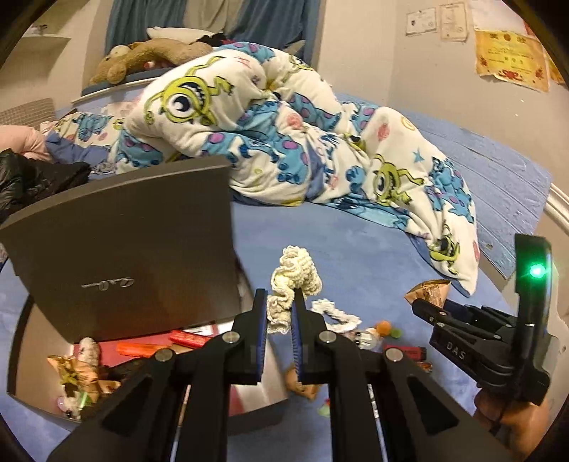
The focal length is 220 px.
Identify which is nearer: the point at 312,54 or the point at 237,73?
the point at 237,73

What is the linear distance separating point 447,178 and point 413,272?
414mm

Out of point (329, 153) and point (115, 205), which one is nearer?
point (115, 205)

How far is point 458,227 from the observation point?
42.1cm

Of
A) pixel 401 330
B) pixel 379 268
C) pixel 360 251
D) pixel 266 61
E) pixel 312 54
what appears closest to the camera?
pixel 401 330

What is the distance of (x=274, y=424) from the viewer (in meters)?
0.18

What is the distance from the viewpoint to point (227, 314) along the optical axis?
0.29 metres

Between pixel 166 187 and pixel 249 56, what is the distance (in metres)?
0.59

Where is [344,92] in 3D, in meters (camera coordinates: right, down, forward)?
(0.378, -0.834, 1.011)

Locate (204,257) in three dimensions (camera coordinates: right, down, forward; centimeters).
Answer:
(-7.8, 2.1, 22.0)

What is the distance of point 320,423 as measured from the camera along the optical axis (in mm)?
187

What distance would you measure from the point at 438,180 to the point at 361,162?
10.94 inches

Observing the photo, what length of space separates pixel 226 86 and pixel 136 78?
2.949ft

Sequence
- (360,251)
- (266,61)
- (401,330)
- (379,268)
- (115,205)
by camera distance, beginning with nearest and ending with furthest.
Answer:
(115,205) → (401,330) → (379,268) → (360,251) → (266,61)

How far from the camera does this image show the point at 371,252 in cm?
47.9

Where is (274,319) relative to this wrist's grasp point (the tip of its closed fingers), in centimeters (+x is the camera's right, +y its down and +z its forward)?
(-0.2, 1.0, -1.7)

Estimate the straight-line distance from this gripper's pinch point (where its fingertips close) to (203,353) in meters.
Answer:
0.07

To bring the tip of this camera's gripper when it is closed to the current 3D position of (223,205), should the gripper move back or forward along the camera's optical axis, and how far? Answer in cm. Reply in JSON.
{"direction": "forward", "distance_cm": 6.7}

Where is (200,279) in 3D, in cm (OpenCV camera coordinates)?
(-8.8, 4.7, 23.4)

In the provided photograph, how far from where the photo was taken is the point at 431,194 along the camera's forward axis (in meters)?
0.53

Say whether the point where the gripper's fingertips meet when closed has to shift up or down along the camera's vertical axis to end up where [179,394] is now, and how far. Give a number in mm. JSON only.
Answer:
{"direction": "down", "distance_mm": 19}

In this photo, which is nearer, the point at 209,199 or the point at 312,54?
the point at 209,199

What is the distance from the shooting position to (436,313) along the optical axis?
164 mm

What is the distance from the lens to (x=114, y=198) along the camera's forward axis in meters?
0.15

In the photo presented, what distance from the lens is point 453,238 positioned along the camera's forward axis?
41.0 centimetres

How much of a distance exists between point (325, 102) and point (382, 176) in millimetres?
323

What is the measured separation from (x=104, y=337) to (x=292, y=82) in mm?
873
